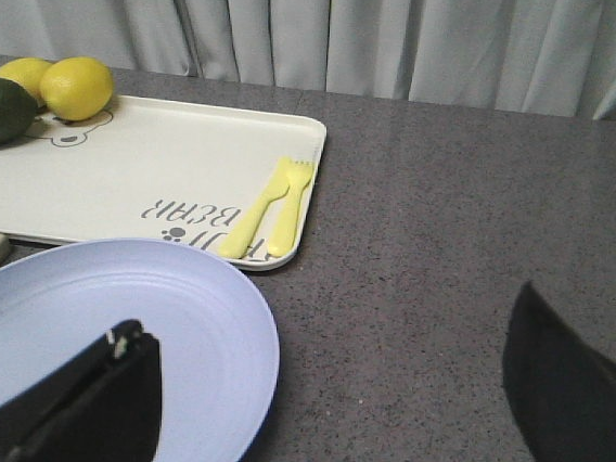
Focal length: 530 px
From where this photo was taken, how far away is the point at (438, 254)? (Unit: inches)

18.0 inches.

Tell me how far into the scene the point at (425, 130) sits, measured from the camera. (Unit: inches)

25.1 inches.

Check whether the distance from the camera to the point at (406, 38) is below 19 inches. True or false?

False.

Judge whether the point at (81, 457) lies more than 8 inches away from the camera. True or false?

False.

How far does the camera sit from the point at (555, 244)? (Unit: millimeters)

476 millimeters.

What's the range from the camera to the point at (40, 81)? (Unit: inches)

22.5 inches.

